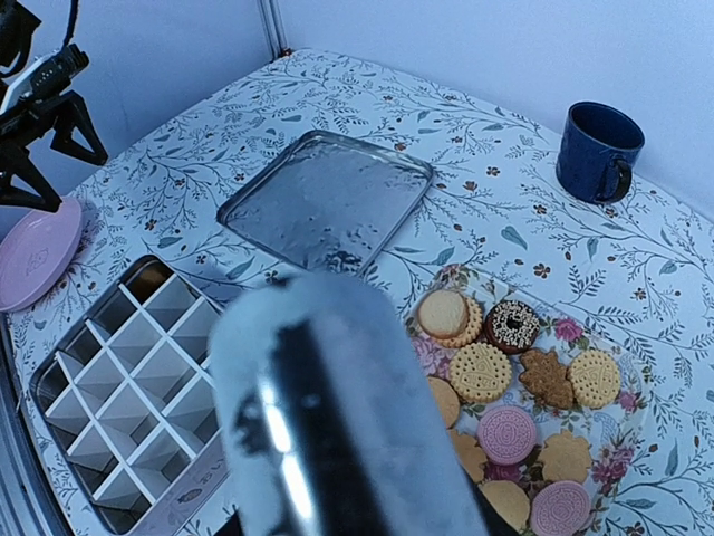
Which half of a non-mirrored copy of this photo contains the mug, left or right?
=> right
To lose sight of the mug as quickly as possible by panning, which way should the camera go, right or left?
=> left
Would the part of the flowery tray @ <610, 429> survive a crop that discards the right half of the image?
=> no
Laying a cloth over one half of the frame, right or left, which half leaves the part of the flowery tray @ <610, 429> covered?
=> right
